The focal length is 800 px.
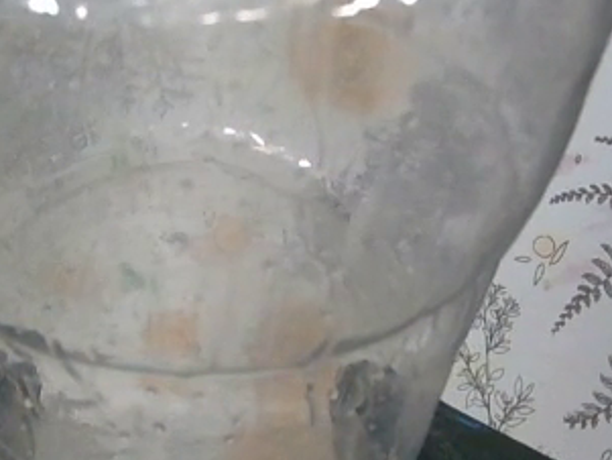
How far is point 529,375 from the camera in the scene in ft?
0.86

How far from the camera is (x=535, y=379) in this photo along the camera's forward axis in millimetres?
261

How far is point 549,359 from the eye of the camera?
0.26 metres

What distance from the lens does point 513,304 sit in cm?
26.7
